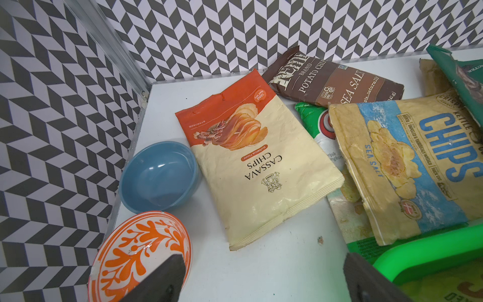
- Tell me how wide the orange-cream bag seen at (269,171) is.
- 17.4 centimeters
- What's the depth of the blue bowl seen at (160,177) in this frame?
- 30.1 centimeters
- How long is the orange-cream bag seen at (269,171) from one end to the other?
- 25.2 centimeters
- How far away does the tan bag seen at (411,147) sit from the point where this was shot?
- 28.6 centimeters
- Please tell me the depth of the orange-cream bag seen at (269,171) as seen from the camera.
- 25.6 centimeters
